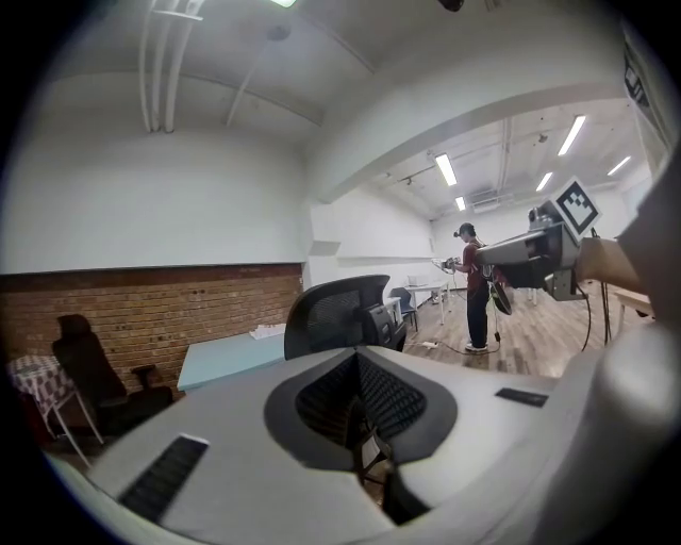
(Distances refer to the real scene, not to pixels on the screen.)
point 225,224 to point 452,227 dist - 6.4 m
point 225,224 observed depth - 1.2 m
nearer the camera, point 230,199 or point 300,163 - point 230,199
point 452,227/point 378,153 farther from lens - point 452,227
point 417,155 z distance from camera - 2.4 m
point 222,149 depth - 1.1 m
